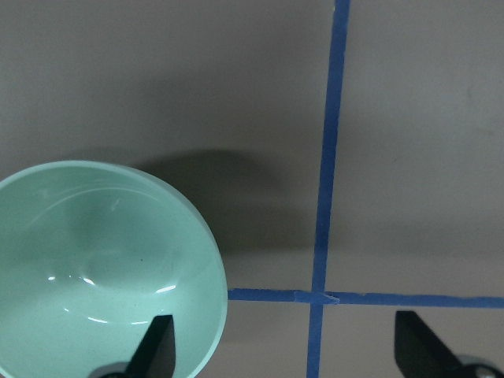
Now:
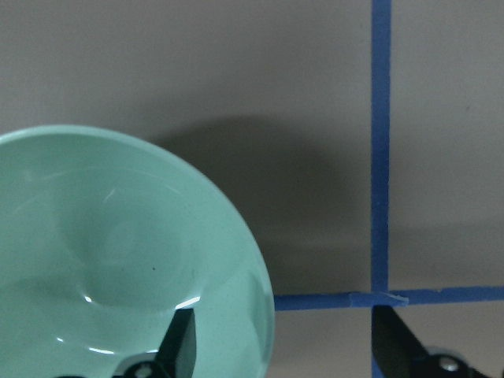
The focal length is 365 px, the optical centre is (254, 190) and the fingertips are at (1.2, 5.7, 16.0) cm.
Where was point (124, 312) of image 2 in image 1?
[115, 292]
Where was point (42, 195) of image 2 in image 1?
[55, 206]
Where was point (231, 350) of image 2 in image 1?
[195, 326]
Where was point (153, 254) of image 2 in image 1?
[142, 250]
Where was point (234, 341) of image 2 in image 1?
[198, 320]
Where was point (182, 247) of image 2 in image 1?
[165, 246]
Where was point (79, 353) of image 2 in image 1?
[80, 320]
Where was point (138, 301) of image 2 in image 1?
[127, 284]
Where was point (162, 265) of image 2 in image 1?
[148, 258]
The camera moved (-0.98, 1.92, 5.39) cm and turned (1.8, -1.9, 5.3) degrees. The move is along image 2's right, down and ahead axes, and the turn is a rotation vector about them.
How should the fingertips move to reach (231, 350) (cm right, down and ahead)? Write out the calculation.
In image 1: (195, 326)
Lens distortion: small, but the parallax is too slight for a reliable depth
Estimated depth ≈ 18.0 cm
Right of the camera = (x − centre x) × depth / focal length = (231 − 254) × 18.0 / 365 = -1.1 cm
Down from the camera = (y − centre y) × depth / focal length = (350 − 190) × 18.0 / 365 = 7.9 cm
Offset = (right, down, depth) − fingertips = (-1.1, 7.9, 18.0) − (1.2, 5.7, 16.0) = (-2.3, 2.2, 2.0) cm
Between the fingers? no
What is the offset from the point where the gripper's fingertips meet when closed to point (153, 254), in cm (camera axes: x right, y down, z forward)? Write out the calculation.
In image 1: (142, 250)
Lens distortion: small, but the parallax is too slight for a reliable depth
Estimated depth ≈ 20.1 cm
Right of the camera = (x − centre x) × depth / focal length = (153 − 254) × 20.1 / 365 = -5.6 cm
Down from the camera = (y − centre y) × depth / focal length = (254 − 190) × 20.1 / 365 = 3.5 cm
Offset = (right, down, depth) − fingertips = (-5.6, 3.5, 20.1) − (1.2, 5.7, 16.0) = (-6.8, -2.2, 4.1) cm
Between the fingers? no
